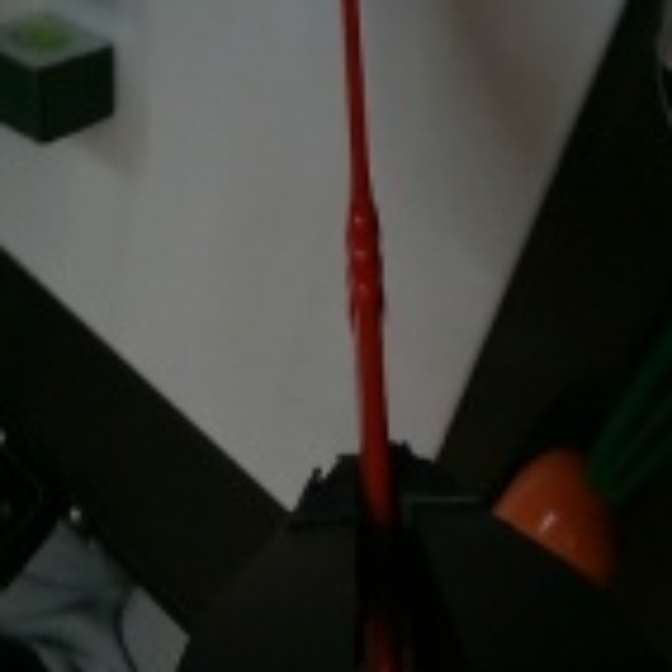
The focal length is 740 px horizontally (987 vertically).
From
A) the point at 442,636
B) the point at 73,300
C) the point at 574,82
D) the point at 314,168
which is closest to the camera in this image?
the point at 442,636

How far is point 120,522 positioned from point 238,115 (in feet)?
0.649

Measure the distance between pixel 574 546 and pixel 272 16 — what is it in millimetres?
157

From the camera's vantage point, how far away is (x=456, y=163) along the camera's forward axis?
0.228 meters

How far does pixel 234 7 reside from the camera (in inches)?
9.89

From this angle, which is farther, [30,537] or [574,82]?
[30,537]

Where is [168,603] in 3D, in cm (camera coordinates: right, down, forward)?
(-9.0, 10.7, 39.0)

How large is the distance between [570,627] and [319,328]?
20.2 centimetres

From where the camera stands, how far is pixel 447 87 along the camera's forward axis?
0.223 metres

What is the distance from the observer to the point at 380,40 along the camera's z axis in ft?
0.751

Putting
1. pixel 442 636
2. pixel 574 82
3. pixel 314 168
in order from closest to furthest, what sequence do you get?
pixel 442 636 → pixel 574 82 → pixel 314 168

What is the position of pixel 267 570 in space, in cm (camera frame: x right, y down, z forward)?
(-0.9, 2.3, 9.6)

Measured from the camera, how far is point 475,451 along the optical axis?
0.843 feet

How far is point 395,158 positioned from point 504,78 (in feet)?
0.133

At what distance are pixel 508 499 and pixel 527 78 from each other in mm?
95

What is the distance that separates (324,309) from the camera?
27.3 cm

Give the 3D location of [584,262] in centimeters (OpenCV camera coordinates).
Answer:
(7.3, -1.6, 21.7)

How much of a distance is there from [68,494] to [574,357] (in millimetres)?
291

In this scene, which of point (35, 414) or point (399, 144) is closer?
point (399, 144)

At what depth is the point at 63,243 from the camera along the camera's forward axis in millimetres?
337

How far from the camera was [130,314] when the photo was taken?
330 mm

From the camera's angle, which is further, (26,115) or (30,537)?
(30,537)

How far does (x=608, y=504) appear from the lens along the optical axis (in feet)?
0.729
